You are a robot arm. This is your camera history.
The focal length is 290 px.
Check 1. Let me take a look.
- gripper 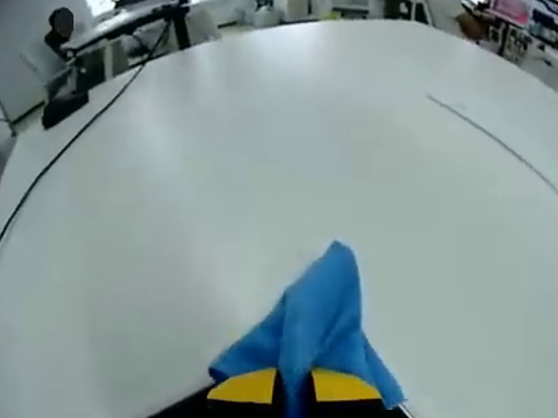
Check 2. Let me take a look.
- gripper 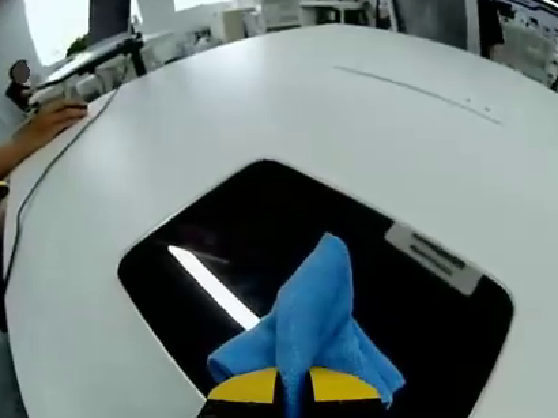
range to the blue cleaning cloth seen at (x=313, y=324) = 111 millimetres.
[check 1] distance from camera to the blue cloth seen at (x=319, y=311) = 111 millimetres.
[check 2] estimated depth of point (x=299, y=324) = 110 millimetres.
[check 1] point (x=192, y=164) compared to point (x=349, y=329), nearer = Point (x=349, y=329).
